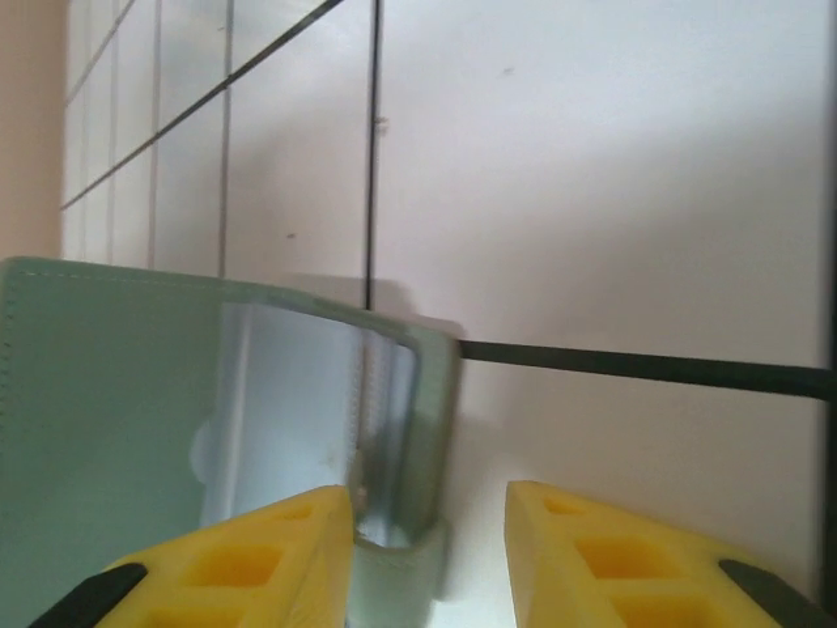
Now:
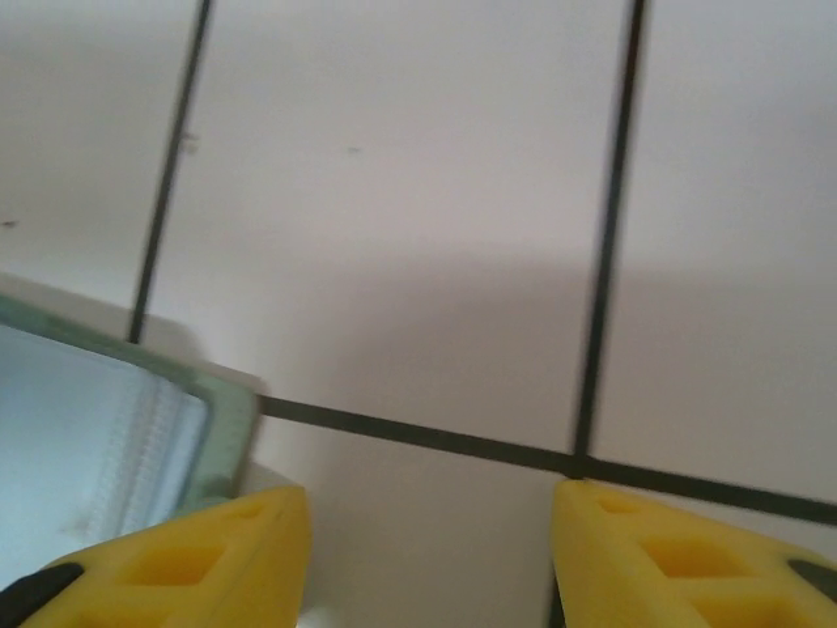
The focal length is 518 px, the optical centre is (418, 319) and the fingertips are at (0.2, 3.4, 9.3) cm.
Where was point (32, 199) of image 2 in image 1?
[299, 213]
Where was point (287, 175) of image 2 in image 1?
[453, 123]
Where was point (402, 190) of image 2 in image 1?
[555, 93]
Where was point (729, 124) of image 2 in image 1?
out of view
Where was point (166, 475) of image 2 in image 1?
[390, 415]
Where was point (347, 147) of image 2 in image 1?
[500, 70]
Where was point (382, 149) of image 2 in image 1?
[532, 58]
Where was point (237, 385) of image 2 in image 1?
[438, 332]
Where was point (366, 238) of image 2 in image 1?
[528, 159]
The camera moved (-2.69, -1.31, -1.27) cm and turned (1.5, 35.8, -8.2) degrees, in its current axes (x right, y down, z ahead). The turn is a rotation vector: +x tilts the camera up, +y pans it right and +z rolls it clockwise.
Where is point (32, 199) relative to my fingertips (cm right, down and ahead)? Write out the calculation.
In image 1: (299, 213)
Lens distortion: small
With the camera's turn undone = (299, 213) rotated by (-1.5, -35.8, 8.2) degrees = (-139, 129)
Parallax in x = -139 − 32 = -171 px
Pixels from centre = -139 − 418 = -557 px
Depth = (focal length × move right − pixels from centre × move ahead) / parallax = (518 × (-2.69) − (-557) × (-1.27)) / (-171) = (-1393.42 − 707.39) / (-171) = -2100.81 / (-171) = 12.3 cm
Right of the camera = (x − centre x) × depth / focal length = (32 − 418) × 12.3 / 518 = -9.2 cm
Down from the camera = (y − centre y) × depth / focal length = (199 − 319) × 12.3 / 518 = -2.8 cm
From the fingertips = (right, down, depth) − fingertips = (-9.2, -2.8, 12.3) − (0.2, 3.4, 9.3) = (-9.4, -6.2, 3.0) cm
Would the fingertips close on that exact spot? no
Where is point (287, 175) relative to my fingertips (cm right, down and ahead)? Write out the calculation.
In image 1: (453, 123)
Lens distortion: small
With the camera's turn undone = (453, 123) rotated by (-1.5, -35.8, 8.2) degrees = (132, 92)
Parallax in x = 132 − 287 = -155 px
Pixels from centre = 132 − 418 = -286 px
Depth = (focal length × move right − pixels from centre × move ahead) / parallax = (518 × (-2.69) − (-286) × (-1.27)) / (-155) = (-1393.42 − 363.22) / (-155) = -1756.64 / (-155) = 11.3 cm
Right of the camera = (x − centre x) × depth / focal length = (287 − 418) × 11.3 / 518 = -2.9 cm
Down from the camera = (y − centre y) × depth / focal length = (175 − 319) × 11.3 / 518 = -3.1 cm
From the fingertips = (right, down, depth) − fingertips = (-2.9, -3.1, 11.3) − (0.2, 3.4, 9.3) = (-3.1, -6.5, 2.0) cm
Would the fingertips close on that exact spot? no
